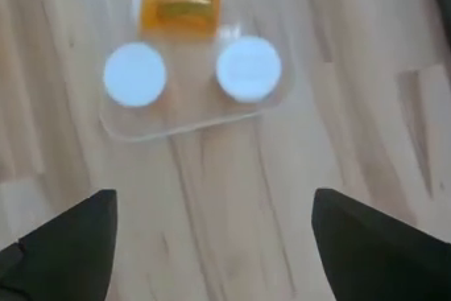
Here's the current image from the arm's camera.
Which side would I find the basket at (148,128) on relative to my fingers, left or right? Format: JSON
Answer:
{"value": "left"}
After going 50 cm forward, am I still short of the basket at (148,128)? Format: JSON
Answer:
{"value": false}
